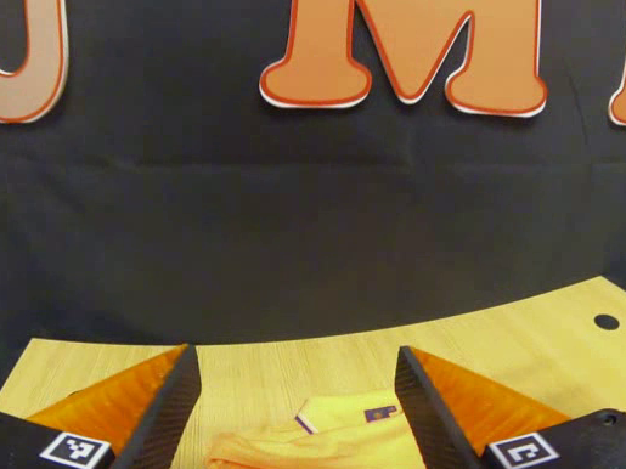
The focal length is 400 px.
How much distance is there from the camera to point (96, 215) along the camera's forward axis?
1.427 feet

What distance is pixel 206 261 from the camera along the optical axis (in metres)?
0.491

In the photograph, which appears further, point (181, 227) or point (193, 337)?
point (193, 337)

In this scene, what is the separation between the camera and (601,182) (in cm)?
51.6

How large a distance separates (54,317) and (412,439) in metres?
0.547

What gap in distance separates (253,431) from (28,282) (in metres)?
0.402

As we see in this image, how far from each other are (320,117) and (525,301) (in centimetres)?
53.5

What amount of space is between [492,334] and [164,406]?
1.900 feet

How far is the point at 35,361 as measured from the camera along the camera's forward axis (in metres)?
0.471

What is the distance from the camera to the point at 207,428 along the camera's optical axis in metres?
0.411

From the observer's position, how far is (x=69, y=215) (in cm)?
42.9

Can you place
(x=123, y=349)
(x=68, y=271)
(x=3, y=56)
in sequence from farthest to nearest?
(x=123, y=349)
(x=68, y=271)
(x=3, y=56)

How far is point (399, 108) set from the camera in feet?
1.357

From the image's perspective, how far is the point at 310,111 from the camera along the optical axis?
1.321ft

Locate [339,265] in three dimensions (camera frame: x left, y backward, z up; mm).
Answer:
(-36, -524, -48)

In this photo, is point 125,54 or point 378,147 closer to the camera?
point 125,54

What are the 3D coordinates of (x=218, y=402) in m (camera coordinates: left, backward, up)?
(0.119, -0.455, -0.253)

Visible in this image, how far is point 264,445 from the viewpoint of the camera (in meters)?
0.386

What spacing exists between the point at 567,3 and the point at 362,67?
12.22 inches

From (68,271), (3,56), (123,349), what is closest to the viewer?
(3,56)

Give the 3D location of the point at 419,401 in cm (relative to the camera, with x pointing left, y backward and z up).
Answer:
(-3.7, -12.0, -6.6)

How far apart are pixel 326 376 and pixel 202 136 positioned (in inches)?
15.29
